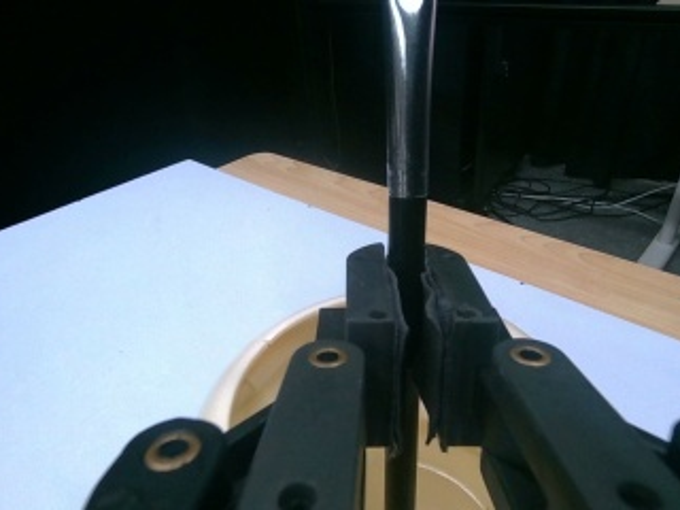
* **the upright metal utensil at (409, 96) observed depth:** 3.3 inches.
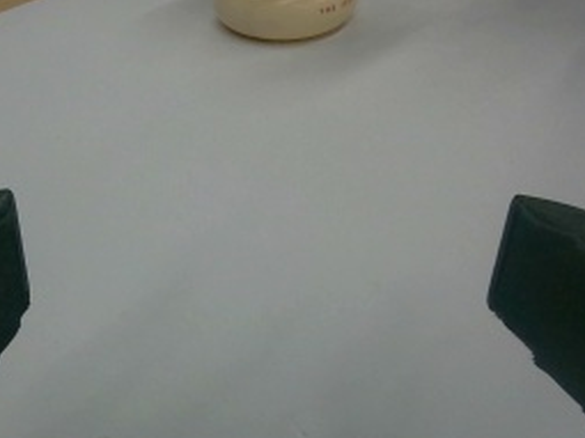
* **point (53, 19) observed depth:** 15.0 inches.
